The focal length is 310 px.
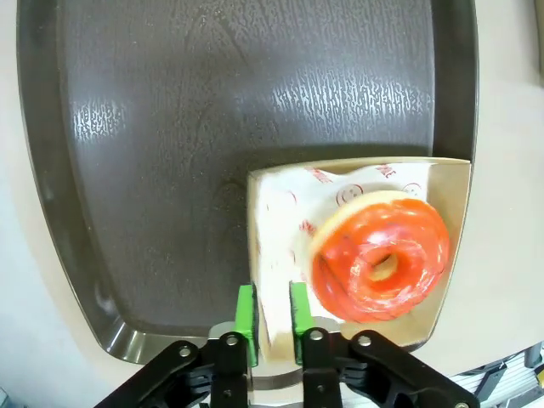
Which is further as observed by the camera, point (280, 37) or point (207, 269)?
point (207, 269)

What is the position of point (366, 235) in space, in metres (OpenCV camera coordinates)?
(0.053, 0.015, 0.167)

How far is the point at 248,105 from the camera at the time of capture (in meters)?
0.174

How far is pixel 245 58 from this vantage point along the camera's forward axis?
16.3 cm

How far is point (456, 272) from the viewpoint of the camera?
0.226 metres

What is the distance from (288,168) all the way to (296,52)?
0.226ft

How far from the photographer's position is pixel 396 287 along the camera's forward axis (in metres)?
0.178

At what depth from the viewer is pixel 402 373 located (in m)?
0.078

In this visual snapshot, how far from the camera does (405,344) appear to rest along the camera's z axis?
205 millimetres

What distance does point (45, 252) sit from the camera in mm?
221

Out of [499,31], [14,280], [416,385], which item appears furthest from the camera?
[14,280]

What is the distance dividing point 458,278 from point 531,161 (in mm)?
121

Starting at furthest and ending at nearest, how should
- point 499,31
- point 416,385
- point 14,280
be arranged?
point 14,280
point 499,31
point 416,385

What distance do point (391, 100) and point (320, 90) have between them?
45 mm

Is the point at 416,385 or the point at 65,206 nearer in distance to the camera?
the point at 416,385

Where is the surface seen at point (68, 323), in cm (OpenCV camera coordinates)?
(-21.0, 12.0, 25.4)

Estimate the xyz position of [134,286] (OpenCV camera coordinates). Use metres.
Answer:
(-0.110, 0.063, 0.226)

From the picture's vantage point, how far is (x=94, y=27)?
0.496ft

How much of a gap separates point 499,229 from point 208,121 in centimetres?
24.4

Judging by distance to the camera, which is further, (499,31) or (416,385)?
(499,31)

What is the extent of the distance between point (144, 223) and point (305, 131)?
0.126 m

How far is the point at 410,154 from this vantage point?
7.24 inches

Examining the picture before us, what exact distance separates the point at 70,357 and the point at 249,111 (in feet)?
1.119
